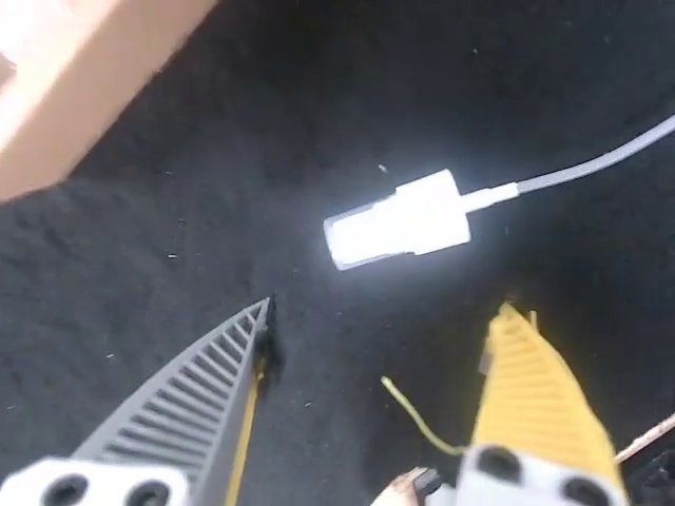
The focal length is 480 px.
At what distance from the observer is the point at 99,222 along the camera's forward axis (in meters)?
0.174

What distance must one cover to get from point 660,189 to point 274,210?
13.1 cm

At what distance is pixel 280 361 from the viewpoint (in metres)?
0.183

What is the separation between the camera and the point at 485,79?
157 mm

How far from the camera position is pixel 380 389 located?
0.183 m

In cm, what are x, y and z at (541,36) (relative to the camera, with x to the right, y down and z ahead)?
(6.9, -6.7, 15.3)

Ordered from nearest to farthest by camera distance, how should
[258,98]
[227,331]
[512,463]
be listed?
1. [512,463]
2. [227,331]
3. [258,98]

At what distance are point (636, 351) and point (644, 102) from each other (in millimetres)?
87

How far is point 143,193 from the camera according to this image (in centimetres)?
17.1

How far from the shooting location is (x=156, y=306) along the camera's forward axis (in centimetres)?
17.9

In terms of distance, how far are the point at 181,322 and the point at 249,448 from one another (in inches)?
2.31

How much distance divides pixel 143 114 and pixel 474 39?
4.40 inches

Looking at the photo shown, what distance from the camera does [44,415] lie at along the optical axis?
0.194 metres

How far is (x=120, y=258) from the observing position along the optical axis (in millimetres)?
177

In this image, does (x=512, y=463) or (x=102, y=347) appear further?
(x=102, y=347)

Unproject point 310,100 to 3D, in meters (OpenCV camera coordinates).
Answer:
(-0.005, -0.049, 0.161)

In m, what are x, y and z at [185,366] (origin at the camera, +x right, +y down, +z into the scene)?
(-0.030, 0.026, 0.104)

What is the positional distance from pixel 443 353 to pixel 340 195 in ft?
0.230

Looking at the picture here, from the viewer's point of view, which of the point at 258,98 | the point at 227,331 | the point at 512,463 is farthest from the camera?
the point at 258,98

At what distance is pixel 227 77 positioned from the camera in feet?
0.528

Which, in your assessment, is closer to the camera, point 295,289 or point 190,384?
point 190,384

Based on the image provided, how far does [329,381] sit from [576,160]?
11.7 centimetres

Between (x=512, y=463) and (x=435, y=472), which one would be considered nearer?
(x=512, y=463)
